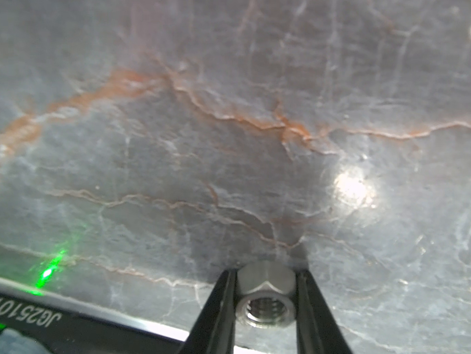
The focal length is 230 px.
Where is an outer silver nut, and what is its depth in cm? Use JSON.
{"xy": [265, 279], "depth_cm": 8.6}
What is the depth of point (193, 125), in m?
0.070
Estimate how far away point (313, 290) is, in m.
0.081
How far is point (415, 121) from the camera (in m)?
0.068
